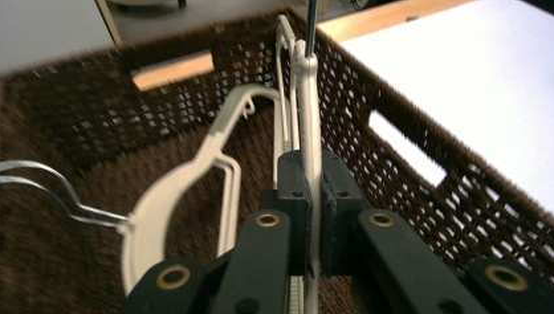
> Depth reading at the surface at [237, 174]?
25.6 centimeters
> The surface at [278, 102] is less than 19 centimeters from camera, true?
Nope
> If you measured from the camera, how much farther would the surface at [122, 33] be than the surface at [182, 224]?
123.5 centimeters
